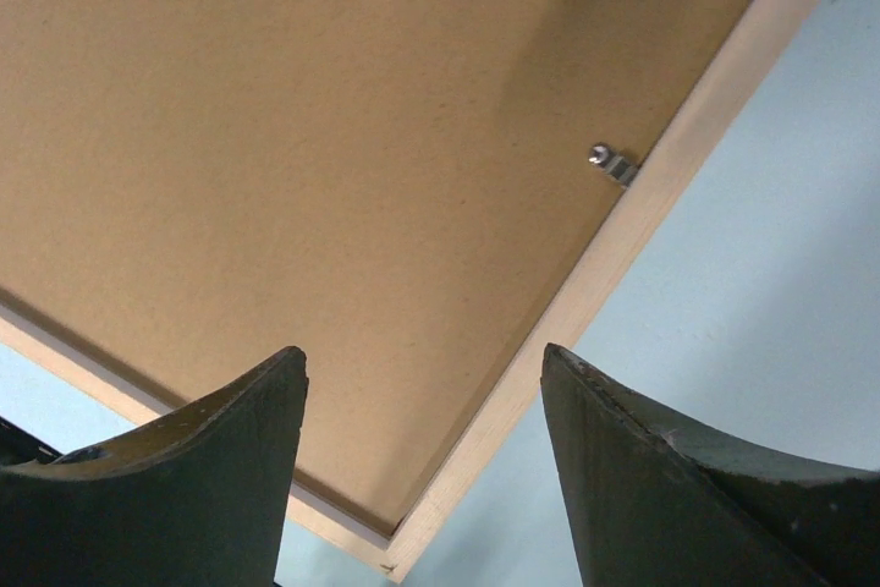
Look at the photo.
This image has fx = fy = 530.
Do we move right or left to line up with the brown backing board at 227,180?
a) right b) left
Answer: b
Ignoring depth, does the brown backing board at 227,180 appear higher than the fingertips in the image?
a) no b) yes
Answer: b
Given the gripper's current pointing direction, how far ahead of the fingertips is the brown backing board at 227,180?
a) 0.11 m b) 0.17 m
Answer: a
